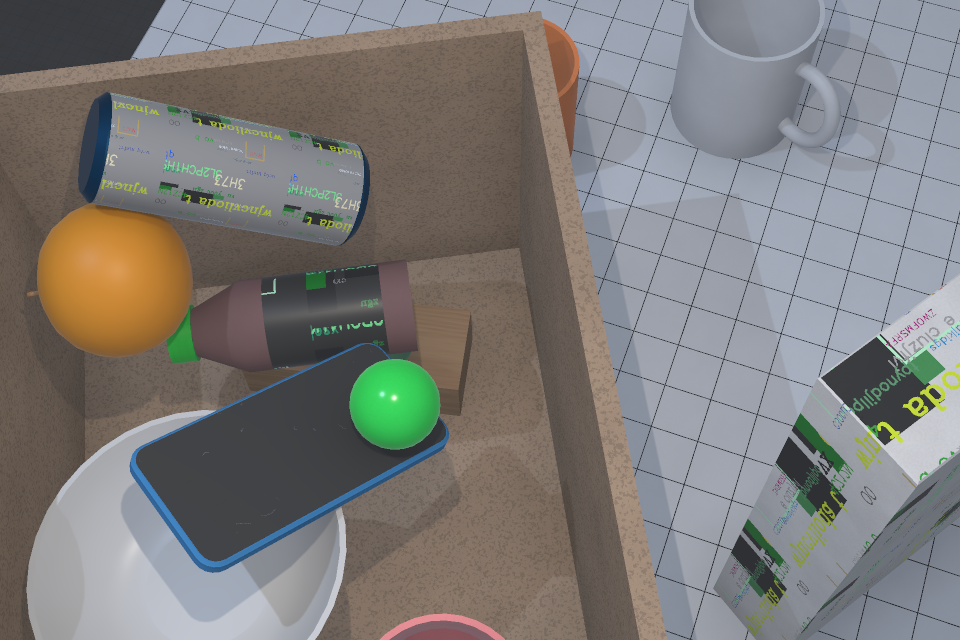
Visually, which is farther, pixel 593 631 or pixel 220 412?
pixel 593 631

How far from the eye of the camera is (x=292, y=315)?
0.689 metres

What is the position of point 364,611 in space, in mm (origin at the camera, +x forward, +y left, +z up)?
(762, 65, -165)

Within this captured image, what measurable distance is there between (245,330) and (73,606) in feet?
0.516

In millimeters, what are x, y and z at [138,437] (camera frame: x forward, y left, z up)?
(662, 168, -58)

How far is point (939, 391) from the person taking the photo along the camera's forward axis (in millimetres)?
506

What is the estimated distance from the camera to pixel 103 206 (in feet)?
2.138

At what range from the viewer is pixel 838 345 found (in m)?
0.836

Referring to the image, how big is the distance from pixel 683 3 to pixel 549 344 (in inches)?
13.23

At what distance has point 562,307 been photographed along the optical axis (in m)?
0.658

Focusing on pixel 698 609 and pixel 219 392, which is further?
pixel 219 392

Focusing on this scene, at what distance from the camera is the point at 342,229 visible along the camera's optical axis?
67.3 cm

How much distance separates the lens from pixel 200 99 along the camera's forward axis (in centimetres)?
68.8

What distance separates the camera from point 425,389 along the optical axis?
62.4cm

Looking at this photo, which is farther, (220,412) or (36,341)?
(36,341)

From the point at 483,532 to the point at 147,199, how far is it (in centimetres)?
28.1

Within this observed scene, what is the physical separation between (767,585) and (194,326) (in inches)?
12.70
